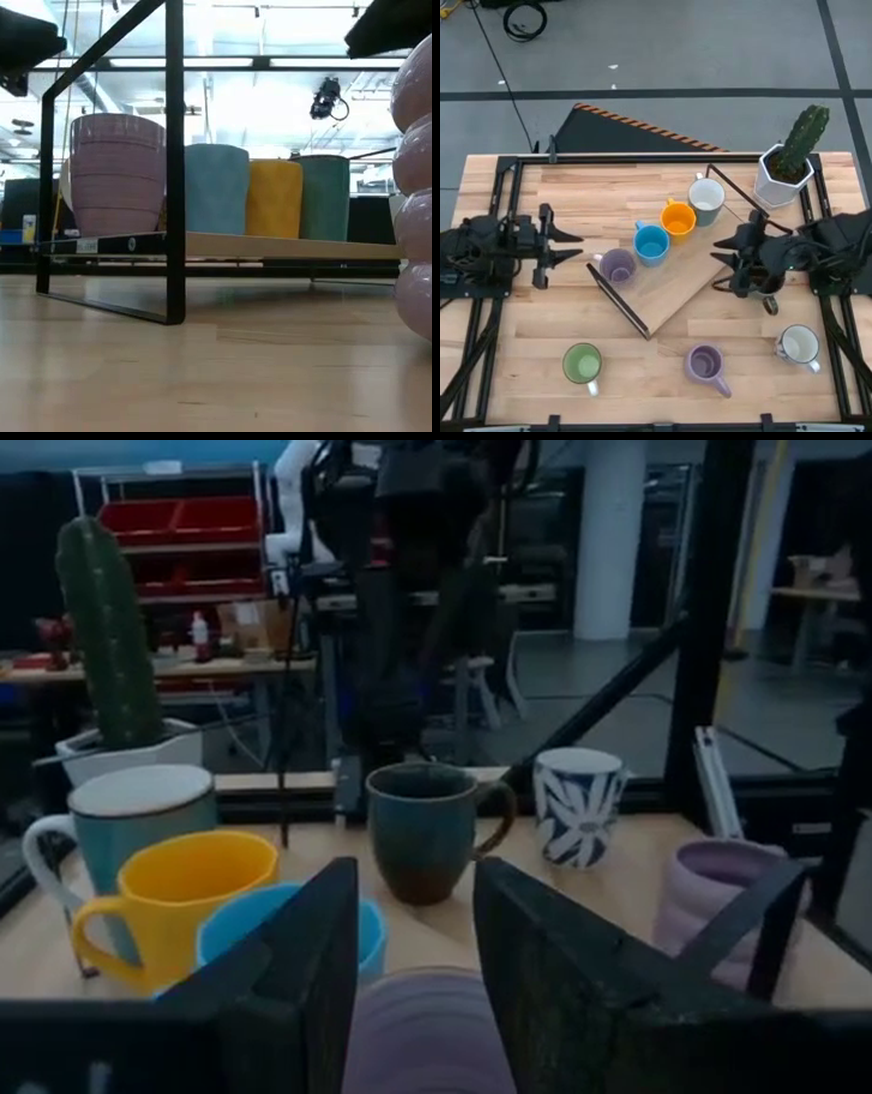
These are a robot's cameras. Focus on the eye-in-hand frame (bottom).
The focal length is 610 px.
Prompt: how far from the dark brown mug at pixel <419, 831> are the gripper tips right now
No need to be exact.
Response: 41 centimeters in a straight line.

